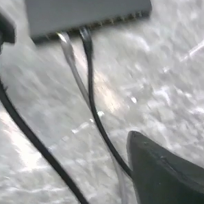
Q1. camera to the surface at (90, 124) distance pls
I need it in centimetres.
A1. Around 34.3 cm.

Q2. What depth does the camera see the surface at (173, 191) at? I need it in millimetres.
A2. Around 90 mm.

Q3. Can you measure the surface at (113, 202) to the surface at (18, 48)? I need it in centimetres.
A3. Around 23.6 cm.

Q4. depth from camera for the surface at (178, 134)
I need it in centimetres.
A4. Around 34.1 cm.

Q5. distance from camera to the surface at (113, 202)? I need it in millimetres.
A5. Around 326 mm.

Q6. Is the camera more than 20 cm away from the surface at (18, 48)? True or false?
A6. True.

